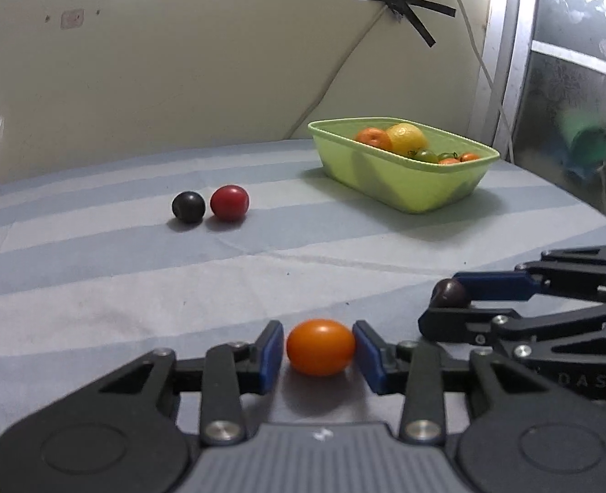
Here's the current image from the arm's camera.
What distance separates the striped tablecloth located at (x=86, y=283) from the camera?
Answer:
I'd say 190 mm.
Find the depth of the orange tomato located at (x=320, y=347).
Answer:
131 mm.
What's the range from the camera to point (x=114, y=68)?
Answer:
Roughly 358 mm.
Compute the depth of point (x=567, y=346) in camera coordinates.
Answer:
It's roughly 94 mm from the lens.
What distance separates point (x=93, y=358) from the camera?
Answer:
Somewhere near 144 mm.
